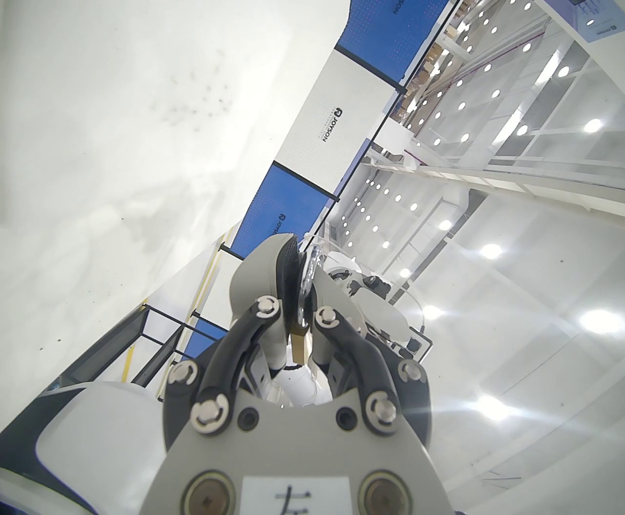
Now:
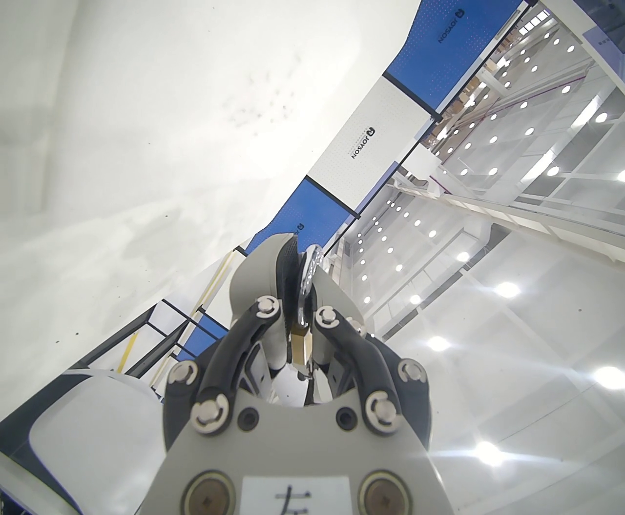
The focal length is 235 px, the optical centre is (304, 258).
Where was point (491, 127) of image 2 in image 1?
[458, 94]
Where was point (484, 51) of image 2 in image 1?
[440, 18]
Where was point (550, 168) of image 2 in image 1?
[519, 128]
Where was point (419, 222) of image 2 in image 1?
[400, 197]
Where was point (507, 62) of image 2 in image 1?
[466, 26]
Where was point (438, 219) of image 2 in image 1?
[417, 191]
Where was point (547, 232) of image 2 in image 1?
[522, 191]
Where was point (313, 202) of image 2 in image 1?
[290, 190]
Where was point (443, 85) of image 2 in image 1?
[403, 57]
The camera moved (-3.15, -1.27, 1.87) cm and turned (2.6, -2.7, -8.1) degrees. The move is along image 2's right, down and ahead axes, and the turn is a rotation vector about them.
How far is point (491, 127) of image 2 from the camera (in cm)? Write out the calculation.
Match in image 1: (458, 94)
Lens distortion: too large to triangulate
Depth ≈ 1010.4 cm
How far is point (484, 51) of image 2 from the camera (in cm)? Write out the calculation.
Match in image 1: (440, 18)
Lens distortion: too large to triangulate
Depth ≈ 216.4 cm
